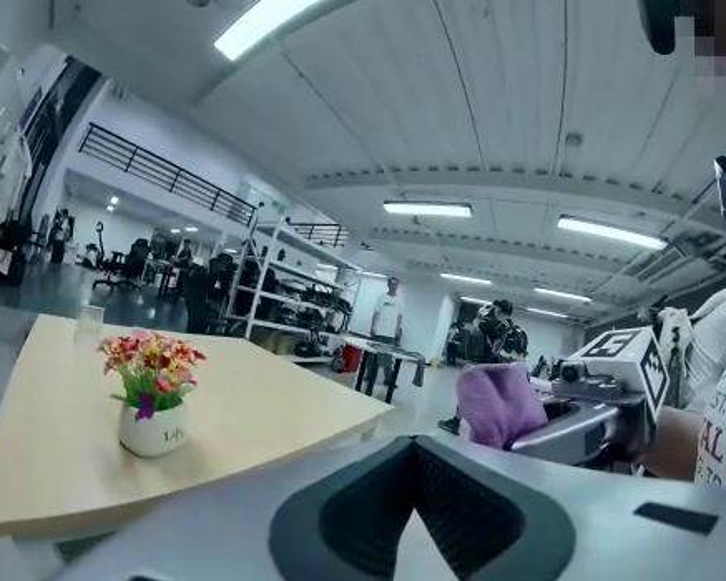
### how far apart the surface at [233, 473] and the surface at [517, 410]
482 mm

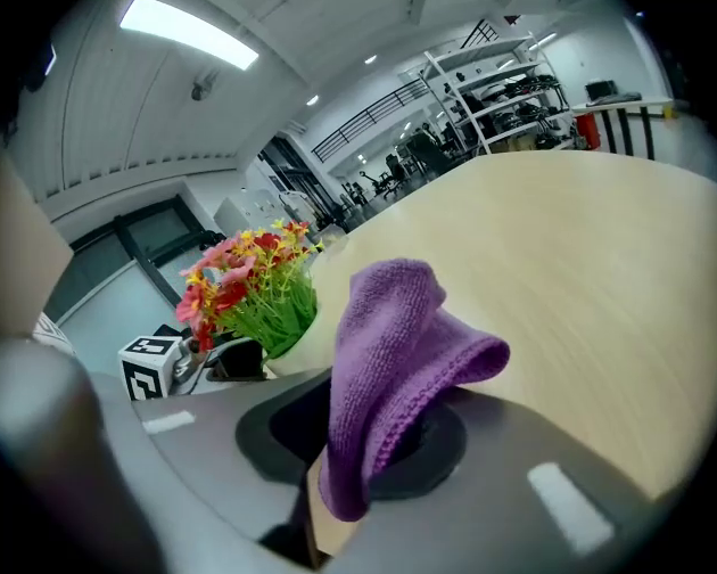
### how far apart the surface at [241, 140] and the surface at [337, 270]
3408 mm

